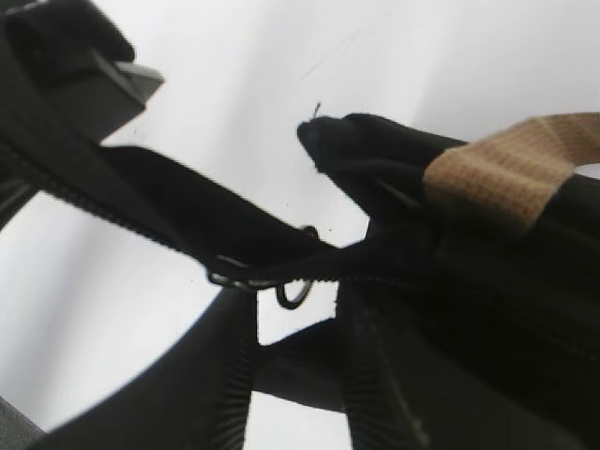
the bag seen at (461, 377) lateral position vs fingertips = Right: 0.025 meters.
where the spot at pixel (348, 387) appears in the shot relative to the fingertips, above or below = Below.
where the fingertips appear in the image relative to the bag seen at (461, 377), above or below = Above.
